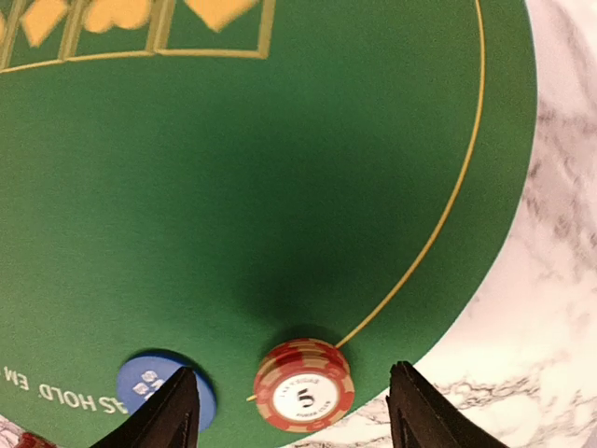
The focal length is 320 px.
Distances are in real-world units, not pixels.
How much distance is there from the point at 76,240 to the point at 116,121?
5.3 centimetres

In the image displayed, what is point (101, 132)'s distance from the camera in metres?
0.111

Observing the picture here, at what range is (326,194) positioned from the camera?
119mm

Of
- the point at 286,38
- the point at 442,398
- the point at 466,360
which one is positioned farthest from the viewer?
the point at 466,360

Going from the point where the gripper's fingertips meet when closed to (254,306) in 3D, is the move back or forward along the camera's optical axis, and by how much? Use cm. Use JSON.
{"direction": "forward", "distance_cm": 3.0}

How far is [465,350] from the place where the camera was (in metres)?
0.136

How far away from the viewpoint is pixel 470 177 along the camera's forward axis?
4.75 inches

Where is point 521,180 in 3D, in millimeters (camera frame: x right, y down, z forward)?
(107, -19, 122)

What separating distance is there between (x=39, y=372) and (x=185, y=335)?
10.0 centimetres

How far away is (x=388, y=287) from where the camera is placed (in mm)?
125

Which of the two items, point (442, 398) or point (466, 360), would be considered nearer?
point (442, 398)

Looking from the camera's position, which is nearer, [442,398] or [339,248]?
[442,398]

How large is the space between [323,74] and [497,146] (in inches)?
3.24

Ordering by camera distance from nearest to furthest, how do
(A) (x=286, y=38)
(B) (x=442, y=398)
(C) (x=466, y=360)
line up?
(B) (x=442, y=398) → (A) (x=286, y=38) → (C) (x=466, y=360)

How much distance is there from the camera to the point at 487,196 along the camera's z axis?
12.2 cm

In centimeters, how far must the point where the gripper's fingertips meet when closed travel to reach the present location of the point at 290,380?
2.3

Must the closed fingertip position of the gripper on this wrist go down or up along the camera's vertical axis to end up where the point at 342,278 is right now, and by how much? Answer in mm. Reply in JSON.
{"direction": "up", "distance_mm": 30}

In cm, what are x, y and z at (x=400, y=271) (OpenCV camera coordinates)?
(4.4, 2.0, 12.5)

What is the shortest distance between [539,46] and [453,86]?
7.1 centimetres

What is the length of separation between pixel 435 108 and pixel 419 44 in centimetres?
2.8

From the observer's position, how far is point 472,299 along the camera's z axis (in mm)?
131

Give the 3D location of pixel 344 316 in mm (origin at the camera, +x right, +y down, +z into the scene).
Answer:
(22, 39, 126)

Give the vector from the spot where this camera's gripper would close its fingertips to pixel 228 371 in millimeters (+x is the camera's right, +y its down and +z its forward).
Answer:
(-28, 13, 34)

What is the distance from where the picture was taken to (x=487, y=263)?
126mm

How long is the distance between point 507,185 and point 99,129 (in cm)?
17.7

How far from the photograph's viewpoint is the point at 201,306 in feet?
0.403
